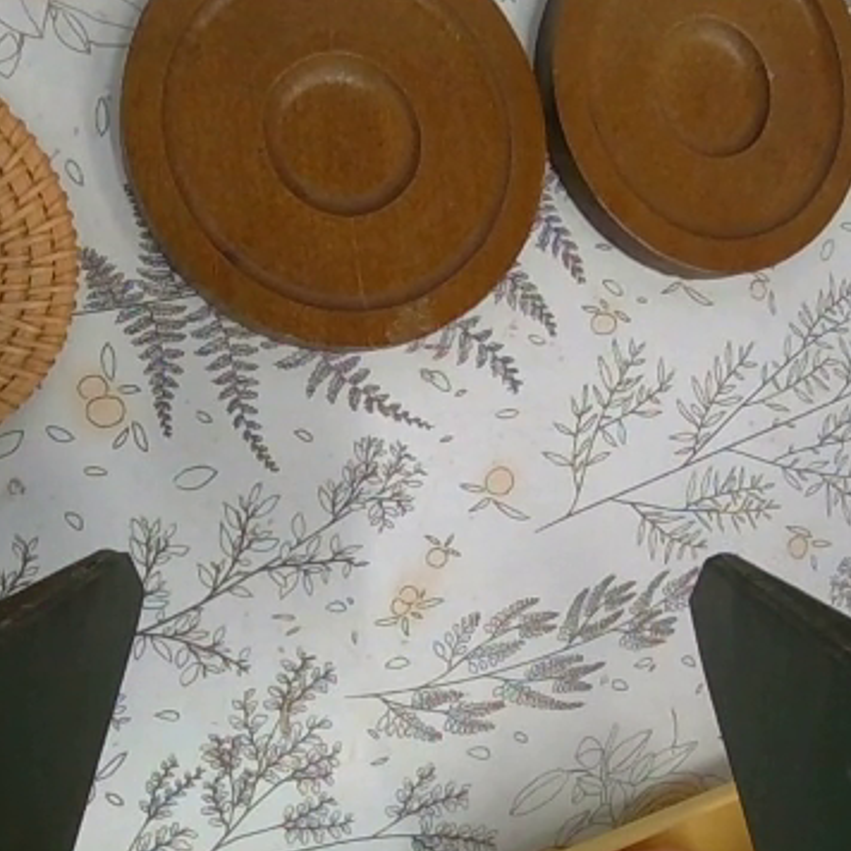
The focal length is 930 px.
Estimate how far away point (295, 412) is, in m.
0.240
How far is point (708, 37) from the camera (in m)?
0.271
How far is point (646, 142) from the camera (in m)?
0.263
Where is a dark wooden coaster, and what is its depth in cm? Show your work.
Pixel: (331, 108)
Edge pixels: (123, 127), (541, 127)
Apparent size = 541 − 123 = 418 px
True size ≈ 10.7 cm
Depth = focal length × true size / apparent size = 930 × 10.7 / 418 = 23.8 cm
